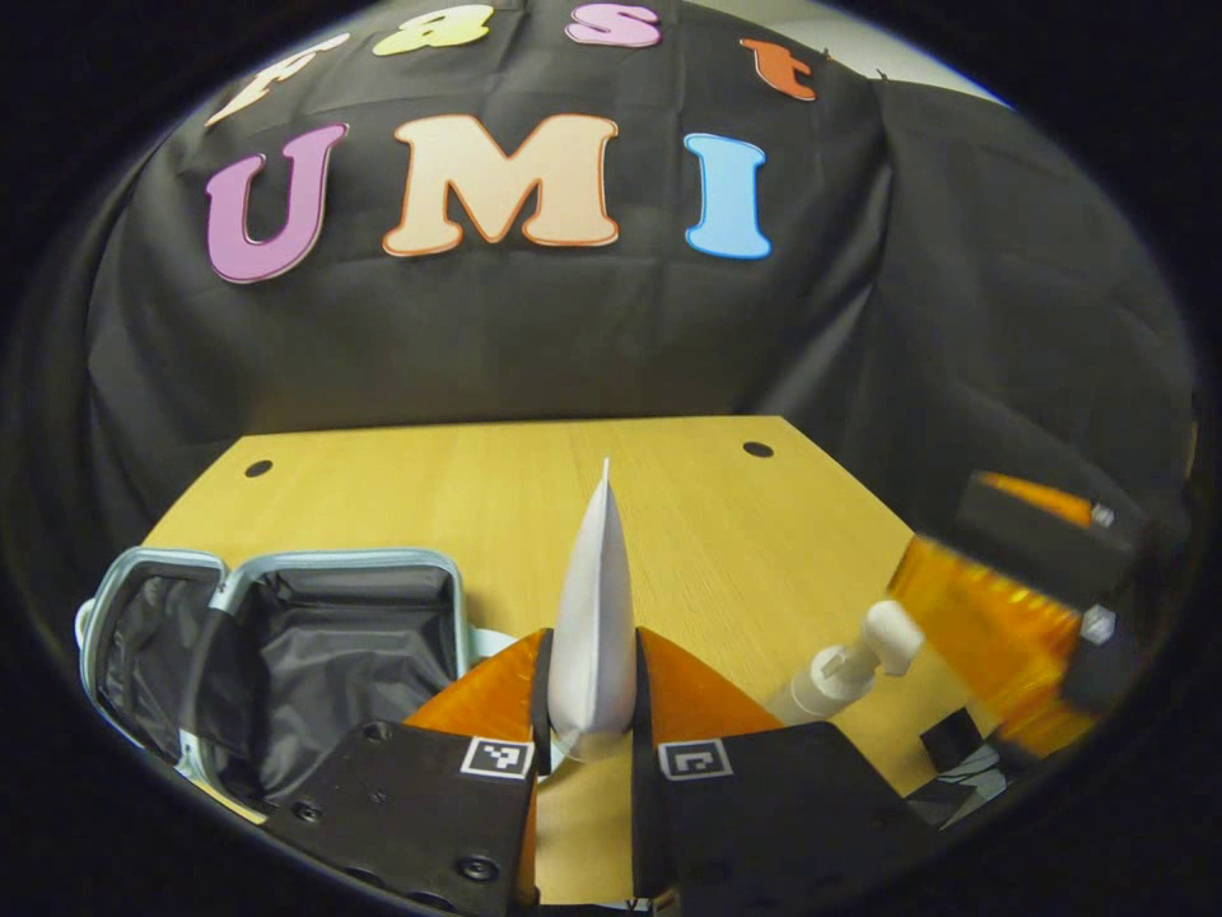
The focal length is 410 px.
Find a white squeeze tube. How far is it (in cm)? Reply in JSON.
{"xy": [592, 647], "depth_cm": 9.5}
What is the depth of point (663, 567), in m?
0.40
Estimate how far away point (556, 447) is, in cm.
61.5
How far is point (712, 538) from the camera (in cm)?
44.2
